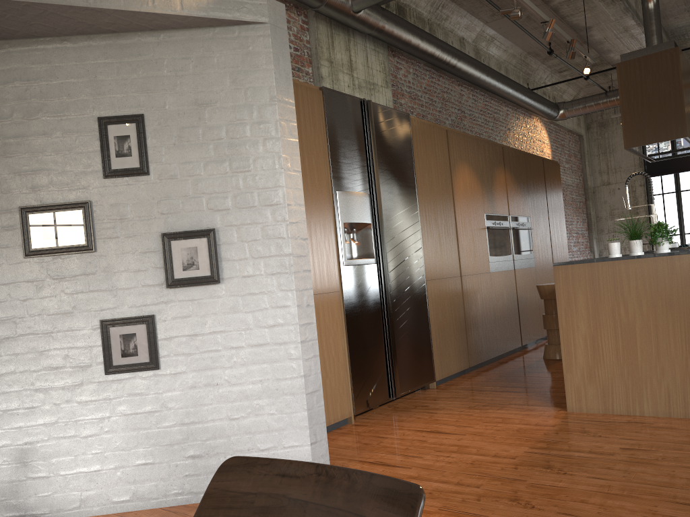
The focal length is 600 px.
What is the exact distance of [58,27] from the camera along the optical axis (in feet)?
11.7

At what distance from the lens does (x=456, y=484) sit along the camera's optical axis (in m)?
3.60

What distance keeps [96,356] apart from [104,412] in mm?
352

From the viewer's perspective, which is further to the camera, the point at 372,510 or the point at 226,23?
the point at 226,23

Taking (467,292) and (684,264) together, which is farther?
(467,292)

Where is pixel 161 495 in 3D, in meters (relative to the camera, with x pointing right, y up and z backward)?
(-1.14, -1.35, -3.69)

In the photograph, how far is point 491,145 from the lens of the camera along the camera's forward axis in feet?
27.4

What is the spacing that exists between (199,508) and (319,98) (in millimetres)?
4220

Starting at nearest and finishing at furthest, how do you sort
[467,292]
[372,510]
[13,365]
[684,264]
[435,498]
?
[372,510] < [435,498] < [13,365] < [684,264] < [467,292]

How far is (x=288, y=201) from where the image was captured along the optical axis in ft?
12.4

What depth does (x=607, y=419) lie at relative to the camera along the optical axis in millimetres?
4694

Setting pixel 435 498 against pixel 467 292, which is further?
pixel 467 292

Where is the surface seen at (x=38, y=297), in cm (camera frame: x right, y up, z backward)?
(-187, -12, -365)

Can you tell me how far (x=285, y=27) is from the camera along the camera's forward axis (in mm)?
3893

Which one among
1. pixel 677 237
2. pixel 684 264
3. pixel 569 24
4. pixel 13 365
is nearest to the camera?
pixel 13 365

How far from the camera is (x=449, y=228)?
23.4ft

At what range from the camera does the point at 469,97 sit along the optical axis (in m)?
10.1

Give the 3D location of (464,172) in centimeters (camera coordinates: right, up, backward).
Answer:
(152, 134, -759)

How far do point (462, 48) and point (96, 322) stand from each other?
809 cm

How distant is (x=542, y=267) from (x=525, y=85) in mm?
4477

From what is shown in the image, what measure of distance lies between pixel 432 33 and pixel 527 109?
341 centimetres

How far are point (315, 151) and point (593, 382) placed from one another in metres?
3.03

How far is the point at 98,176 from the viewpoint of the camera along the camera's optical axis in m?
3.68
